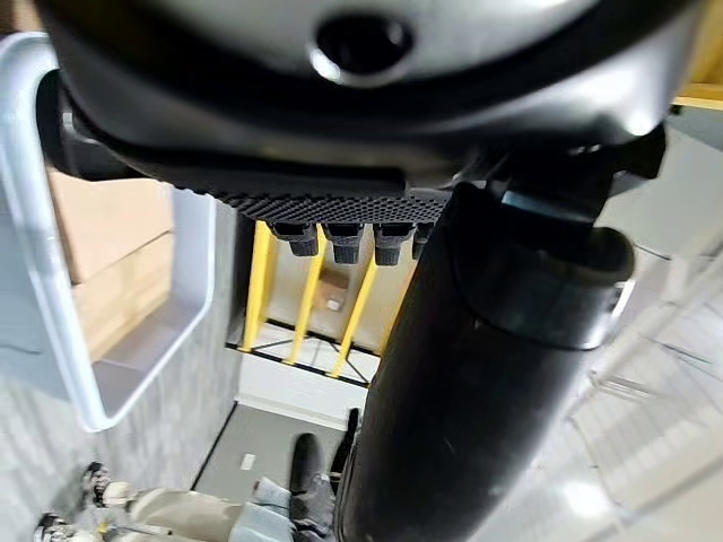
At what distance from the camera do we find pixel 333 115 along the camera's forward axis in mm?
56

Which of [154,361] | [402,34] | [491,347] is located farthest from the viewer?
[154,361]

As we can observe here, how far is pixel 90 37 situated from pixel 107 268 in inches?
26.94

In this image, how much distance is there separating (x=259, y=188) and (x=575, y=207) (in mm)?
60

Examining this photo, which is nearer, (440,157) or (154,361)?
(440,157)

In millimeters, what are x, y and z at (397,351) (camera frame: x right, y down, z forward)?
(5, 16, 83)

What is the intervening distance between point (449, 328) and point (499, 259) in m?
0.018

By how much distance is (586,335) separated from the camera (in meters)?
0.065

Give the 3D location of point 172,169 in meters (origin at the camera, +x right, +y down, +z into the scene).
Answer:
(-0.040, -0.022, 0.066)

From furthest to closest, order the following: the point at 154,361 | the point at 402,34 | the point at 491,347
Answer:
the point at 154,361 → the point at 491,347 → the point at 402,34

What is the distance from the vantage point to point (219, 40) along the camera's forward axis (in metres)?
0.051

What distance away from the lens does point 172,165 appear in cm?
6.5

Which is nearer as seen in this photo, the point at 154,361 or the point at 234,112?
the point at 234,112

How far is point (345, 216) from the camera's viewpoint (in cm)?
9.9

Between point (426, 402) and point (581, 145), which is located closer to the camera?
point (581, 145)

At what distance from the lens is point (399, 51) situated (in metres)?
0.049

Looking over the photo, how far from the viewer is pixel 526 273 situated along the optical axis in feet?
0.204

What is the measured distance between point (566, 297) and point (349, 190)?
4.6cm

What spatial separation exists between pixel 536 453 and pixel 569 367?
27 mm

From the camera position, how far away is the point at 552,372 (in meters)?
0.069

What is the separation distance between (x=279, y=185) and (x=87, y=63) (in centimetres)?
3.4

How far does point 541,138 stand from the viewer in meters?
0.057

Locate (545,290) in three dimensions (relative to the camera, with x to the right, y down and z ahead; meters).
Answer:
(0.030, 0.001, 0.062)
